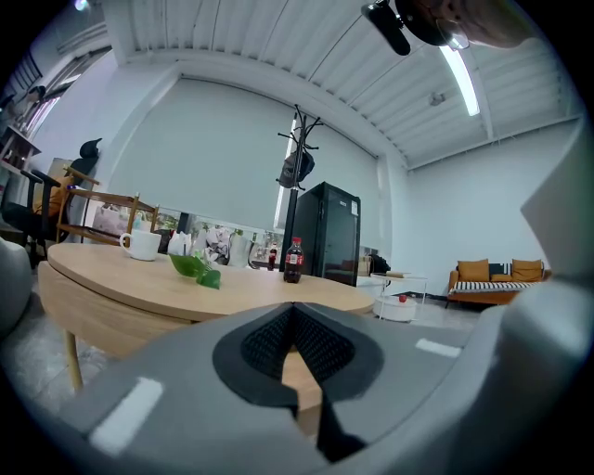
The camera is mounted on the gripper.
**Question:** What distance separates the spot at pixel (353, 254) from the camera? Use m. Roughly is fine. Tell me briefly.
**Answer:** Its depth is about 1.0 m.

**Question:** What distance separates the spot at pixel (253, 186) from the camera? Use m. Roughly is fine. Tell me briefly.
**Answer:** Its depth is about 1.3 m.

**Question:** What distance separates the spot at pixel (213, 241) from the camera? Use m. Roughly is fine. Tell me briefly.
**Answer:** Its depth is about 0.9 m.

